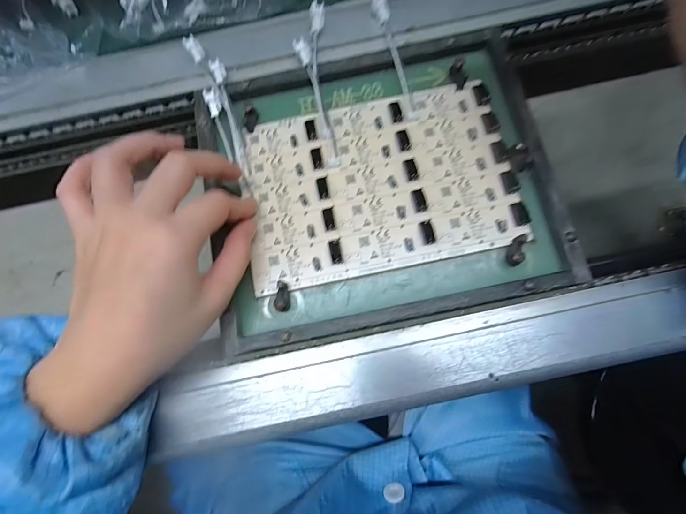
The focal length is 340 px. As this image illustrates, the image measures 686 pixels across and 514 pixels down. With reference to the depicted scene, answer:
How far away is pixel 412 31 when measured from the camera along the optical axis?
0.882 feet

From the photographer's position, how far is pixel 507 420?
388 millimetres

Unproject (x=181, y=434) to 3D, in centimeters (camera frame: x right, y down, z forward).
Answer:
(-9.9, 10.9, 21.1)

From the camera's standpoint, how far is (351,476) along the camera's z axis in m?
0.329

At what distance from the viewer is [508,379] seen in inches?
8.26

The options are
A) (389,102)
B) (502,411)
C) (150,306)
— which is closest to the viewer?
(150,306)

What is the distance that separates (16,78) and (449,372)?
0.381 metres

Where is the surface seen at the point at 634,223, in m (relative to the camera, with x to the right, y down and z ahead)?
(0.281, -0.032, 0.332)

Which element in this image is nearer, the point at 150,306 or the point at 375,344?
the point at 150,306

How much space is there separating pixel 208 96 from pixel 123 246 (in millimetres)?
140

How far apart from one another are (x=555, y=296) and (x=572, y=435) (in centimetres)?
44.6

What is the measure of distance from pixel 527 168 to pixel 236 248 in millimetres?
208

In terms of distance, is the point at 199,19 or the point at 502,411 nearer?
the point at 199,19

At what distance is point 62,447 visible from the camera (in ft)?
0.522

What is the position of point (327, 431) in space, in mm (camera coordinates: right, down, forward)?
(-20, 220, 433)

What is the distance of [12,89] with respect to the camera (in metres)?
0.263

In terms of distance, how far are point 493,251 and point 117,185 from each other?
0.763 feet

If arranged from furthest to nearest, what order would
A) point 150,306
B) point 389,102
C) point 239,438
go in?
1. point 389,102
2. point 239,438
3. point 150,306

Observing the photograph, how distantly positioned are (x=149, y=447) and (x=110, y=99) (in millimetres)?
255

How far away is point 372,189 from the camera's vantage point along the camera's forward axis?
25.0 centimetres

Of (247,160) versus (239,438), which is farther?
(247,160)

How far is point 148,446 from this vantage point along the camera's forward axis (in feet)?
0.683

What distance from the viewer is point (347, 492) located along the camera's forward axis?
0.313 meters
